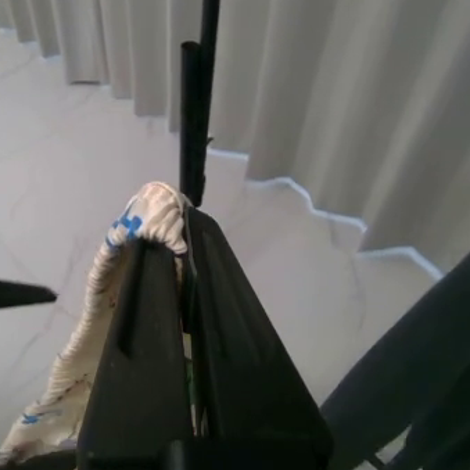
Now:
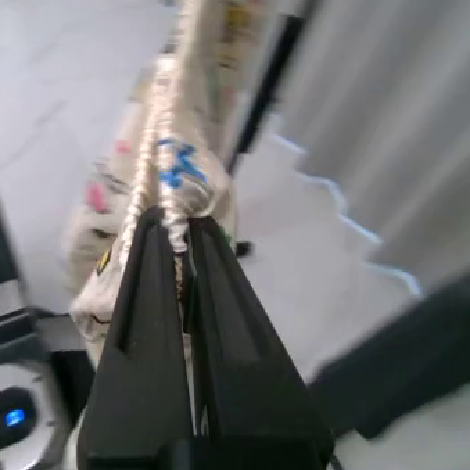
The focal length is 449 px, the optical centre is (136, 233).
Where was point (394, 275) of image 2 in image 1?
[393, 253]
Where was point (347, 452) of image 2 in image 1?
out of view
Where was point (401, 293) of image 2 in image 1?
[407, 269]
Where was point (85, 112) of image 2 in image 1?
[6, 202]
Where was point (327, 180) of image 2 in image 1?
[284, 178]
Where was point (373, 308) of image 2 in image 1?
[392, 303]
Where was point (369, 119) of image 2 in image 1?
[306, 105]
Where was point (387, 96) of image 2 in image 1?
[316, 75]
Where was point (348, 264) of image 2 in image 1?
[345, 263]
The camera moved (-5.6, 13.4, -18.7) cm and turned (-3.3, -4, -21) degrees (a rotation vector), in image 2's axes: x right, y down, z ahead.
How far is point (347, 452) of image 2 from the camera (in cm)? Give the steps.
Same point in image 1: out of view, so can't triangulate
Depth by eye ≈ 102.9 cm
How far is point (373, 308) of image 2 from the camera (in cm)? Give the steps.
Same point in image 1: (392, 303)
Lens distortion: small
Without the rotation = (392, 303) rotated by (3.3, 4, 21) degrees = (391, 375)
Shift in y = 375 - 308 = 67 px
Pixels from centre = 375 - 233 = 142 px
Depth = (focal length · move down - pixels from centre · move ahead) / shift = (449 · 13.4 - 142 · (-18.7)) / 67 = (6016.6 - (-2655.4)) / 67 = 8672 / 67 = 129.4 cm
